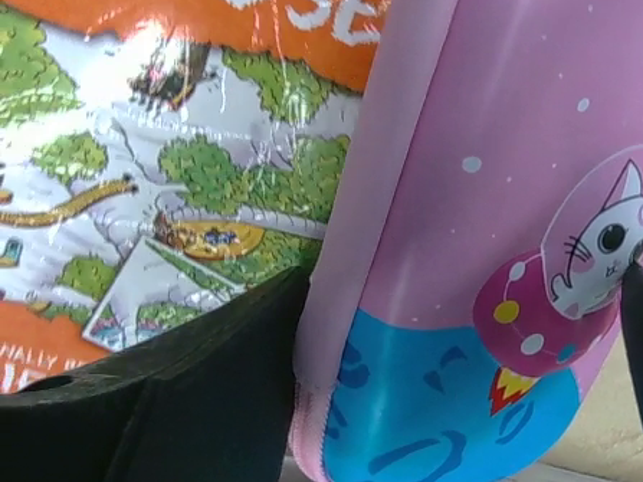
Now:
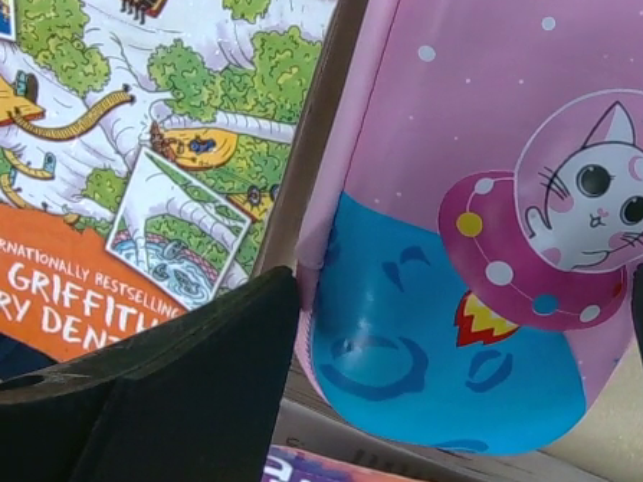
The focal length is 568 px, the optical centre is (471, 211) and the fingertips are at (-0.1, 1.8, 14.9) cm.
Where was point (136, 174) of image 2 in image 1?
[131, 262]
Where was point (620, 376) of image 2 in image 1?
[599, 383]
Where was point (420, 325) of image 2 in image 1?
[459, 414]
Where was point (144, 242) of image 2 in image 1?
[135, 328]
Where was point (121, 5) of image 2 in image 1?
[131, 94]
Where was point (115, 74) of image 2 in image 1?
[114, 163]
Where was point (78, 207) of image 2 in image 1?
[49, 295]
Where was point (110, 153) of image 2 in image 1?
[98, 241]
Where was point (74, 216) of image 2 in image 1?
[42, 304]
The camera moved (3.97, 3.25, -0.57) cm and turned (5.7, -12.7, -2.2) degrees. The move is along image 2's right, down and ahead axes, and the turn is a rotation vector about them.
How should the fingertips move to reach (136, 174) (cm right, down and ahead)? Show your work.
Same point in image 1: (131, 262)
Lens distortion: small
Corrected for the turn = (131, 262) rotated by (-5.7, 12.7, 2.2) degrees = (279, 302)
Disparity in x = 279 − 136 = 143 px
Pixels from centre = 279 − 471 = -192 px
Depth = (focal length × move right − pixels from centre × move ahead) ÷ disparity = (568 × 3.97 − (-192) × (-0.57)) ÷ 143 = (2254.96 − 109.44) ÷ 143 = 2145.52 ÷ 143 = 15.0 cm
Right of the camera ≈ -9.0 cm
Down from the camera ≈ -1.0 cm
Offset = (right, down, depth) − fingertips = (-9.0, -1.0, 15.0) − (-0.1, 1.8, 14.9) = (-8.9, -2.8, 0.1) cm
Would the fingertips close on that exact spot? no
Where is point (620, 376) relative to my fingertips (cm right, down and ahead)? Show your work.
Same point in image 1: (599, 383)
Lens distortion: small
Corrected for the turn = (599, 383) rotated by (-5.7, 12.7, 2.2) degrees = (740, 472)
Disparity in x = 740 − 620 = 120 px
Pixels from centre = 740 − 471 = 269 px
Depth = (focal length × move right − pixels from centre × move ahead) ÷ disparity = (568 × 3.97 − 269 × (-0.57)) ÷ 120 = (2254.96 − (-153.33)) ÷ 120 = 2408.29 ÷ 120 = 20.1 cm
Right of the camera = (x − centre x) × depth ÷ focal length = (620 − 471) × 20.1 ÷ 568 = 5.3 cm
Down from the camera = (y − centre y) × depth ÷ focal length = (376 − 211) × 20.1 ÷ 568 = 5.8 cm
Offset = (right, down, depth) − fingertips = (5.3, 5.8, 20.1) − (-0.1, 1.8, 14.9) = (5.4, 4.0, 5.2) cm
Would the fingertips close on that exact spot? no
